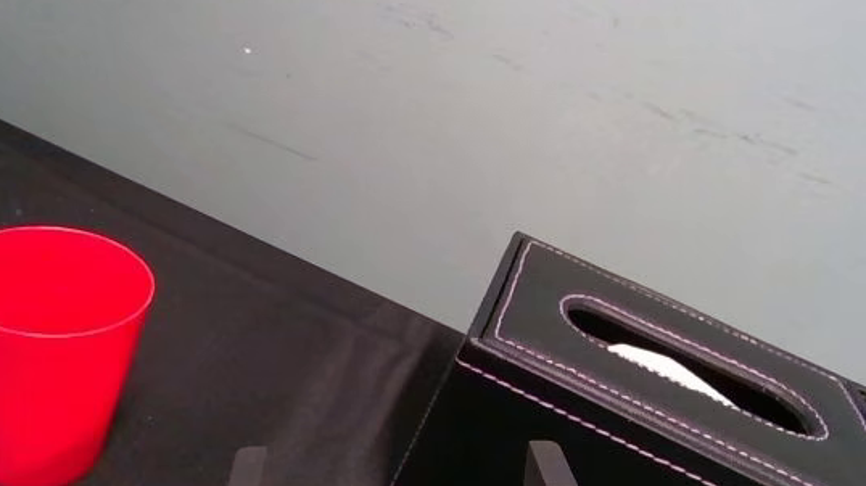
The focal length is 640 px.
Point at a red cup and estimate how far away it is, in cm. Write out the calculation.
Pixel: (49, 301)
Edge pixels: (37, 227), (82, 473)
Span in pixels = sqrt((82 - 37)^2 + (473 - 227)^2) = 250 px
Actual span: about 9.2 cm
Distance = focal length * actual span / span in pixels = 640 * 9.2 / 250 = 23.6 cm
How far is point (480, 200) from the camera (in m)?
0.679
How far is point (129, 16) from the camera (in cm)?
72.0
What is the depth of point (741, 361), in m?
0.281
